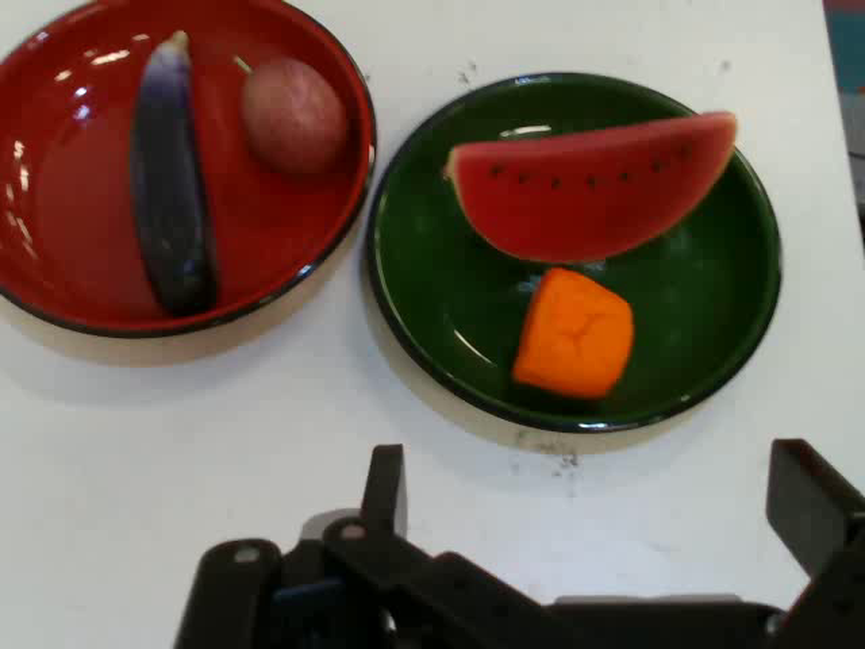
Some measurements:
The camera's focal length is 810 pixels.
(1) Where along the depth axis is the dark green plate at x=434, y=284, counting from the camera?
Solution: 46.0 centimetres
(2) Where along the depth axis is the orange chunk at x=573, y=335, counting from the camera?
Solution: 39.7 centimetres
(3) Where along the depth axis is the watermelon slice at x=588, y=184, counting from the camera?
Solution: 42.0 centimetres
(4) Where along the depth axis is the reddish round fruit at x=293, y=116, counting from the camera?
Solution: 45.1 centimetres
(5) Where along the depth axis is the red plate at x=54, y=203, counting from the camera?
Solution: 49.3 centimetres
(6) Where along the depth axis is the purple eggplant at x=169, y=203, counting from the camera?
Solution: 44.4 centimetres
